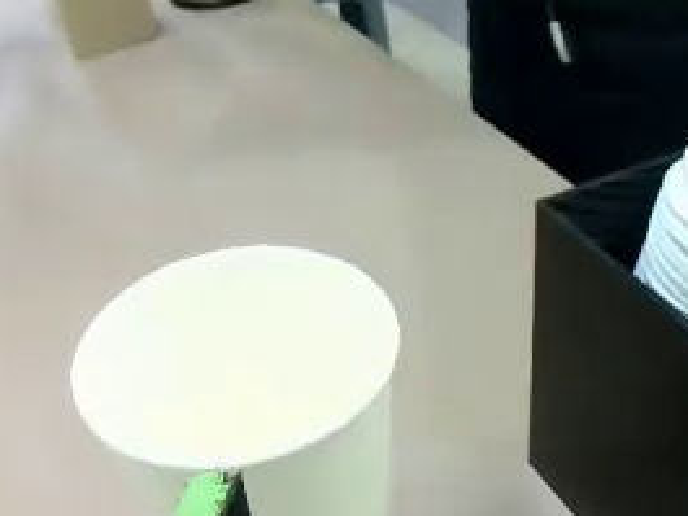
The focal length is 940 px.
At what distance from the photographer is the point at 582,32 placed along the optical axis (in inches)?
26.67

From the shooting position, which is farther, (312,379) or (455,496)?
(455,496)

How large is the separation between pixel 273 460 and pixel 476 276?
12.59 inches

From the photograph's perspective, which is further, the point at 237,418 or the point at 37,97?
the point at 37,97

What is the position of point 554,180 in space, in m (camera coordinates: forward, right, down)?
(0.603, 0.136, -0.051)

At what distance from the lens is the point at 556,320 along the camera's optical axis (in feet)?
1.131

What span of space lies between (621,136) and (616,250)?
383 millimetres

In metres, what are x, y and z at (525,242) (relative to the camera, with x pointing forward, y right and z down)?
(0.554, 0.107, -0.009)

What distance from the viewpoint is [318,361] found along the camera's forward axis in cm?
28.0

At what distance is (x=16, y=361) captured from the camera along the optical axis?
509mm

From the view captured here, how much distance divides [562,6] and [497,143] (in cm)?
12.4

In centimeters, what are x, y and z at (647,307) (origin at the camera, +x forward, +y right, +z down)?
(28.4, 9.4, 1.6)

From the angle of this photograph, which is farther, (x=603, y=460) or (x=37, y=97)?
(x=37, y=97)

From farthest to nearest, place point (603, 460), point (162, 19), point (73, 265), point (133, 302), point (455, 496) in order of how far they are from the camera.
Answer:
point (162, 19)
point (73, 265)
point (455, 496)
point (603, 460)
point (133, 302)

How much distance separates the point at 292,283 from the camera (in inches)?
10.97

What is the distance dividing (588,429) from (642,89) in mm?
405

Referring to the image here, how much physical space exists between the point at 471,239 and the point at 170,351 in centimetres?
31.3

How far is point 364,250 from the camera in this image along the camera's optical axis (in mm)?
564

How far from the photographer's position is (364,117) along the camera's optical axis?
0.699 m

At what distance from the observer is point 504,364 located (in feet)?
1.544

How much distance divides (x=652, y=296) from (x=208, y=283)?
13.5 cm

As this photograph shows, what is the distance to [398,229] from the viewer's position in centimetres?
57.7

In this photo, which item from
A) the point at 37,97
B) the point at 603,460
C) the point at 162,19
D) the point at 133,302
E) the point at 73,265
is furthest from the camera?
the point at 162,19
